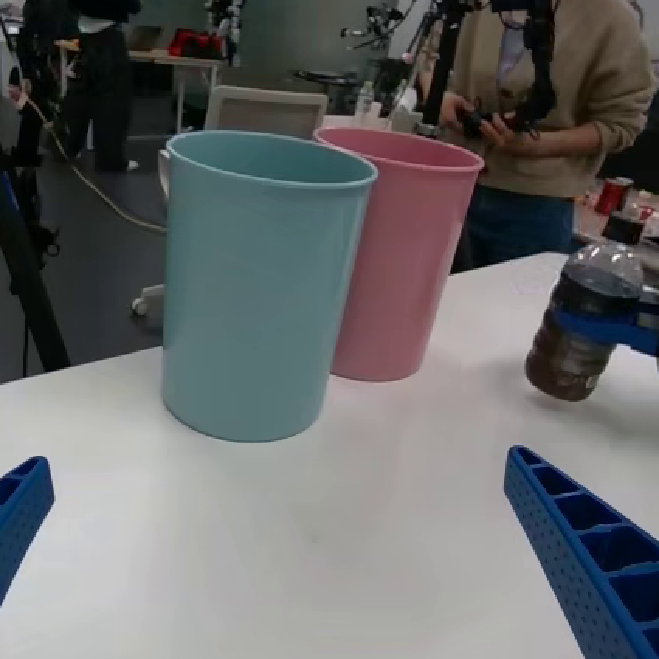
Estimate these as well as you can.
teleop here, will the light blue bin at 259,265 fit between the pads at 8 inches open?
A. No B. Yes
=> B.
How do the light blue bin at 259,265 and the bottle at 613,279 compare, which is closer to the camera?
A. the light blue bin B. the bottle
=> A.
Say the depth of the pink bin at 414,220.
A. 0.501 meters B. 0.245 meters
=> A.
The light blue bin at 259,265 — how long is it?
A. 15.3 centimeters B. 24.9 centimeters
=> B.
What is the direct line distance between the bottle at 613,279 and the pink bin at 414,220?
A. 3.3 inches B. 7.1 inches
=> B.
